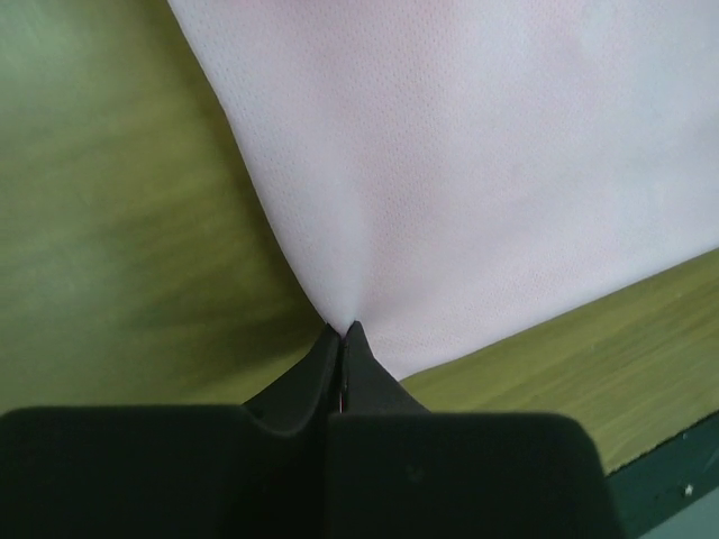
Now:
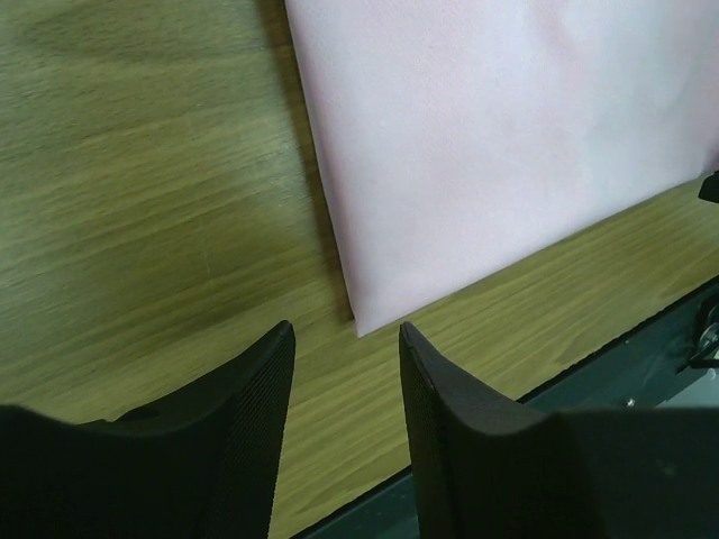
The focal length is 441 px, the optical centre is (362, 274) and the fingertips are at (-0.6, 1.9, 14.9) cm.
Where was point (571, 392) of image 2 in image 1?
[621, 486]
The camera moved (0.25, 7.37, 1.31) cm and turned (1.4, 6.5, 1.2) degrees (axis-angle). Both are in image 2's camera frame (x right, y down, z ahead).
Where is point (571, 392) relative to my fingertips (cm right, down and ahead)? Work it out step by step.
Match in image 1: (621, 486)
Lens distortion: small
Without the rotation = (621, 486) rotated by (-1.4, -6.5, -1.2) degrees = (564, 482)
Shift in y = 482 - 392 = 90 px
Pixels from centre = 482 - 274 = 208 px
Depth = (focal length * move down - pixels from centre * move ahead) / shift = (441 * 7.37 - 208 * 1.31) / 90 = (3250.17 - 272.48) / 90 = 2977.69 / 90 = 33.1 cm
Right of the camera = (x - centre x) * depth / focal length = (571 - 362) * 33.1 / 441 = 15.7 cm
Down from the camera = (y - centre y) * depth / focal length = (392 - 274) * 33.1 / 441 = 8.9 cm
From the fingertips = (right, down, depth) - fingertips = (15.7, 8.9, 33.1) - (-0.6, 1.9, 14.9) = (16.3, 7.0, 18.2) cm
Between the fingers? no
